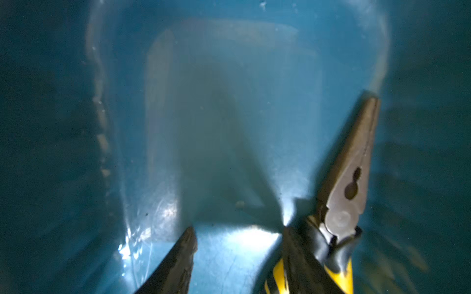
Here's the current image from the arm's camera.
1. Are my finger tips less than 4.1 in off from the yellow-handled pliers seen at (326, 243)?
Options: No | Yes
Yes
